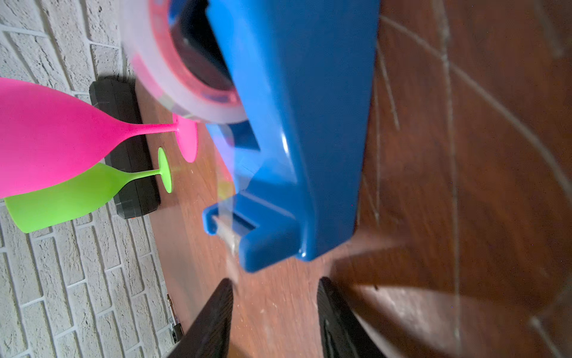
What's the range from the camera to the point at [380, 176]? 2.7 inches
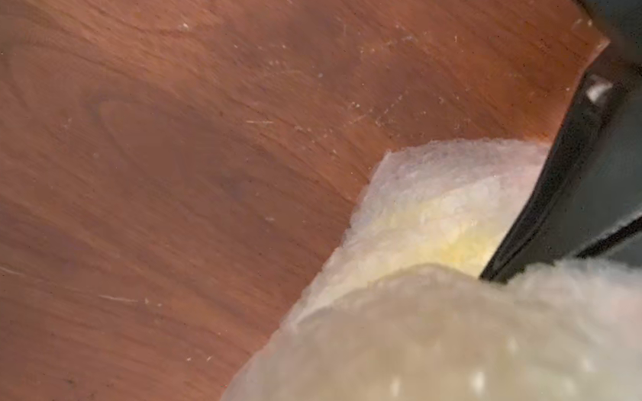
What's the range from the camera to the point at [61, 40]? 9.0 inches
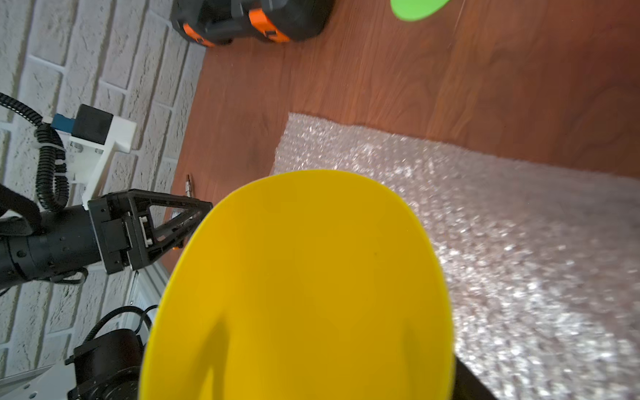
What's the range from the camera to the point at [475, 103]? 8.2 inches
